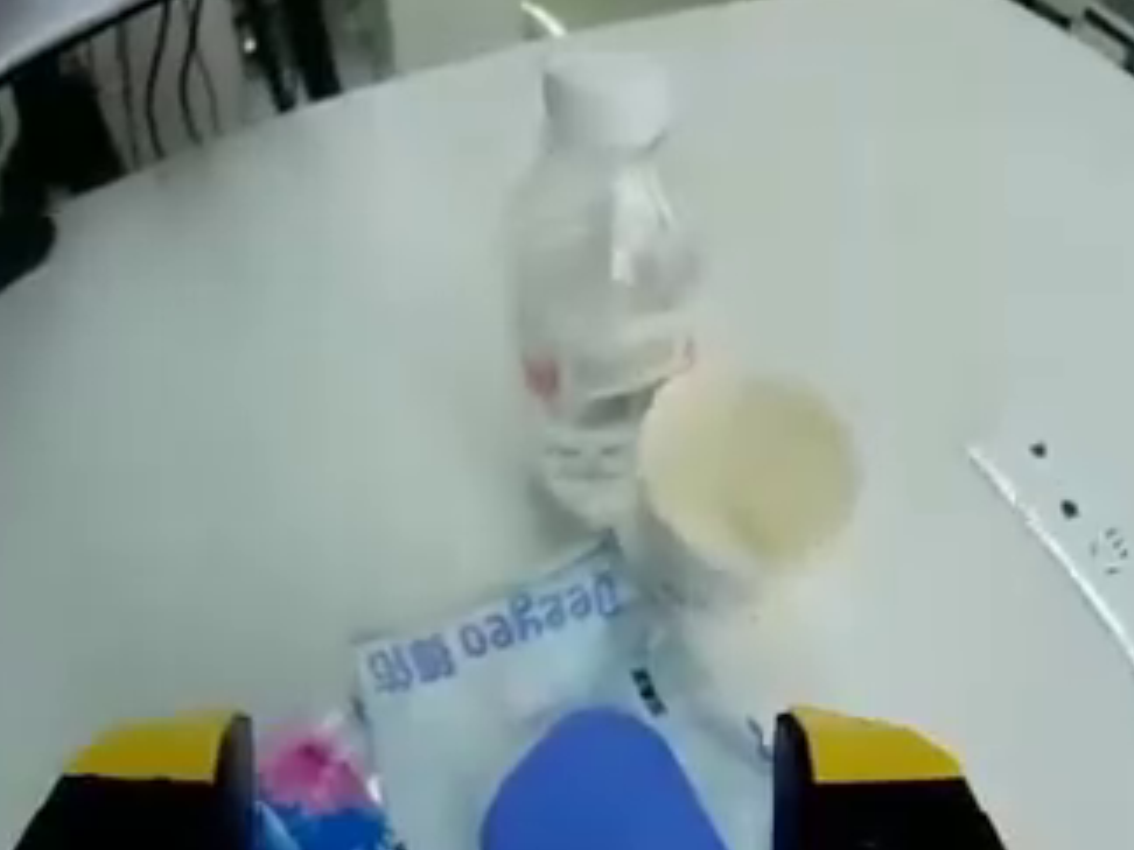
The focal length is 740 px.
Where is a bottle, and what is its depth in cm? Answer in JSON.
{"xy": [600, 243], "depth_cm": 19.2}
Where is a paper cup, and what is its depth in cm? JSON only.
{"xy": [747, 459], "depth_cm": 21.0}
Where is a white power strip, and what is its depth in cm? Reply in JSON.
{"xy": [1065, 505], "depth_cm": 26.2}
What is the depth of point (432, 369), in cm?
34.6
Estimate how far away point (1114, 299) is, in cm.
33.7
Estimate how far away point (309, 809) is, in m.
0.195
